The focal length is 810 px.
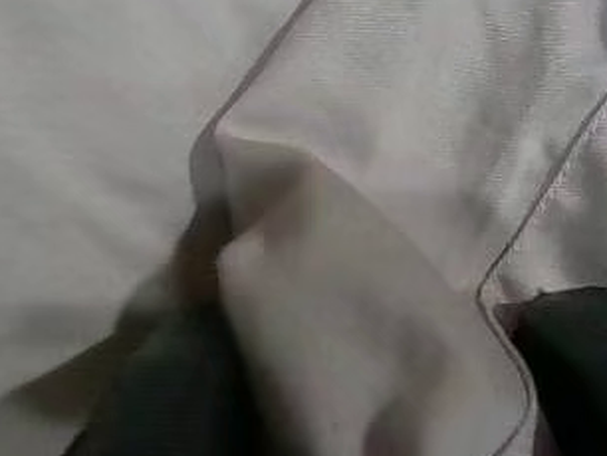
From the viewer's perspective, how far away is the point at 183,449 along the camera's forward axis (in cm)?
6.4

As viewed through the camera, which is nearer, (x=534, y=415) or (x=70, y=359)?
(x=534, y=415)

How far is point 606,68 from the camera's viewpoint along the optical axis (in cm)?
10.2

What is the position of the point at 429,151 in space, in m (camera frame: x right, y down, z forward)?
(0.016, -0.009, 0.101)

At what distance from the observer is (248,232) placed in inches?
3.48

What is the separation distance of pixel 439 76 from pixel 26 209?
5.2 cm

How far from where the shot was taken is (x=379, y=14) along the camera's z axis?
0.101 meters

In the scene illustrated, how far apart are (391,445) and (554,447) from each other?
0.65 inches

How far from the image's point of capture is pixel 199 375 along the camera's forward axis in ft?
0.234

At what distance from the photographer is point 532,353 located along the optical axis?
77mm

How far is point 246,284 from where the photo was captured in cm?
8.1

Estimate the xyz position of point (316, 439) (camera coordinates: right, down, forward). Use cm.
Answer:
(0.1, 1.8, 6.9)

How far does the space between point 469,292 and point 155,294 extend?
0.038 meters

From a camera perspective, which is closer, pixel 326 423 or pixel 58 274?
pixel 326 423

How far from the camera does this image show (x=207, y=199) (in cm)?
9.8

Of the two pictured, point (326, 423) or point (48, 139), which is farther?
point (48, 139)

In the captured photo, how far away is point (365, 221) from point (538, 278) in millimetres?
29

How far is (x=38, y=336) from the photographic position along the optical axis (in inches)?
3.71

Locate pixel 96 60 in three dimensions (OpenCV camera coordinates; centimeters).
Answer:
(-2.3, -1.9, 9.0)

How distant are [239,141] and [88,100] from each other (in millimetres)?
18
